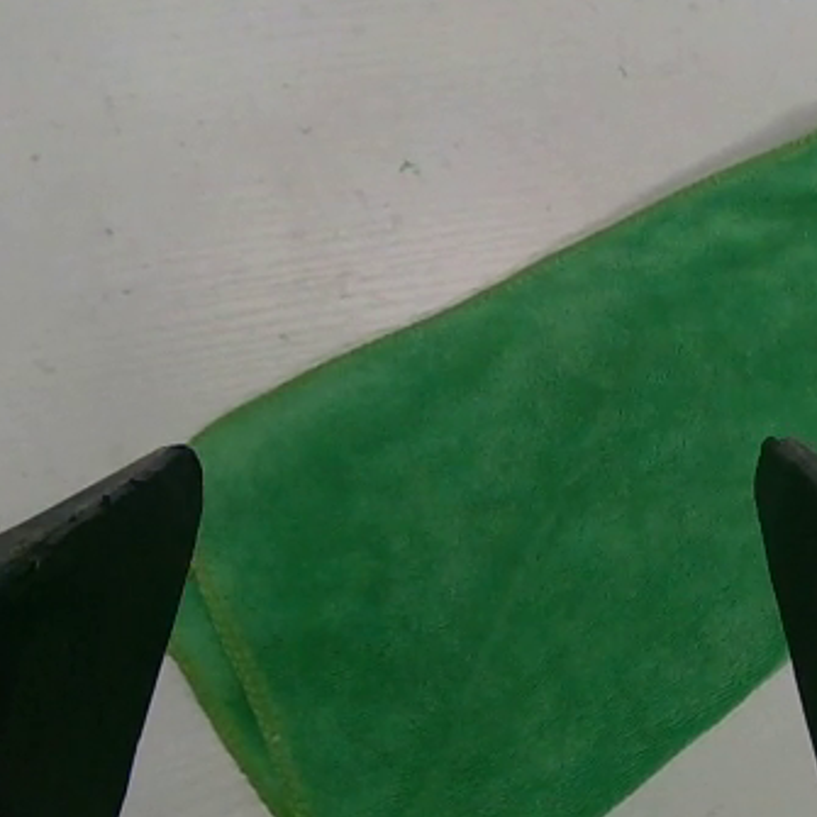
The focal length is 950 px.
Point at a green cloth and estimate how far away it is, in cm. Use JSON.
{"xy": [476, 596], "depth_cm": 27.6}
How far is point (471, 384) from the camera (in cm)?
28.4
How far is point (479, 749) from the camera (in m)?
0.269
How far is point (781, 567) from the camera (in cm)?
13.7
